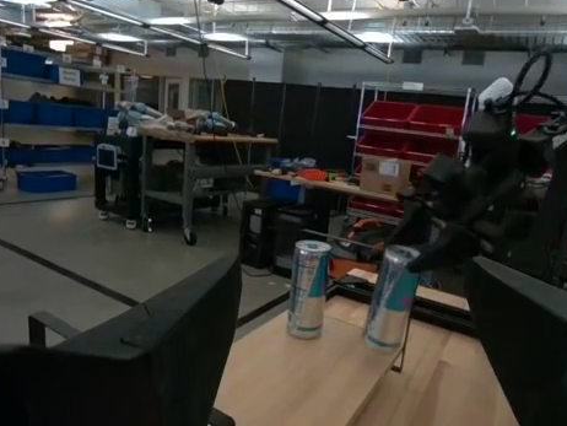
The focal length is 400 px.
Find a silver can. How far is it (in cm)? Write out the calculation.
Pixel: (390, 296)
Edge pixels: (374, 292), (412, 302)
Span in the image = √((412 - 374)² + (302 - 292)²) = 39 px
True span ≈ 5.1 cm
Depth = focal length · true span / span in the image = 400 · 5.1 / 39 = 52.3 cm
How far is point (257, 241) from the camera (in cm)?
330.4
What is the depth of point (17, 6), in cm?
502.2
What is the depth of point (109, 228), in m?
3.743
